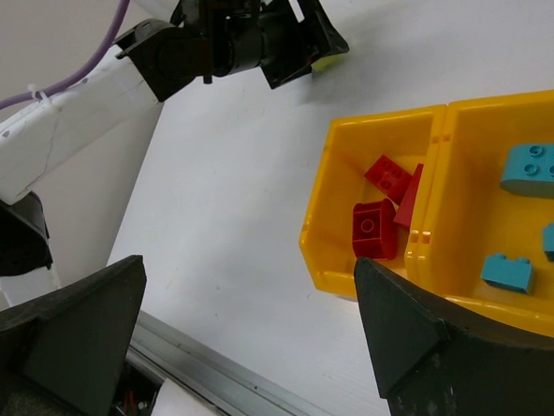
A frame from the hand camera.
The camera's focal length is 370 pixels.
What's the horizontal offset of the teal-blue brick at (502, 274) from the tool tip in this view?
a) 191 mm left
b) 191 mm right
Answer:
b
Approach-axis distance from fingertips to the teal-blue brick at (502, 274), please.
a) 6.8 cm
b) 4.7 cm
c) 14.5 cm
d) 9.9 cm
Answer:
a
